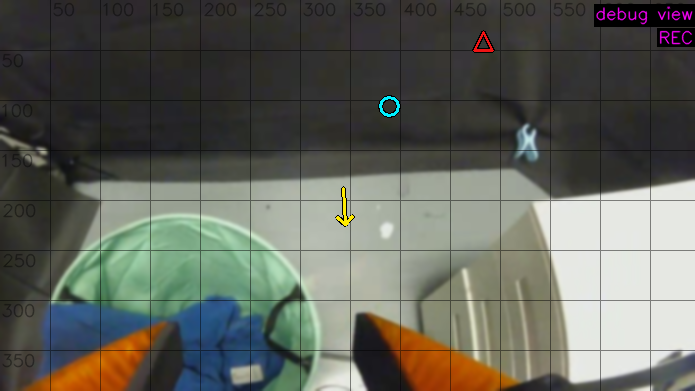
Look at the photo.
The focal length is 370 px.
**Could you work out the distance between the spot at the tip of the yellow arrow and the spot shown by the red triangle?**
71.5 centimetres

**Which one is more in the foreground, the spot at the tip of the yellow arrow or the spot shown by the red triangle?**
the spot shown by the red triangle

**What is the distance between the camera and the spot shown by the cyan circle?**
99.2 centimetres

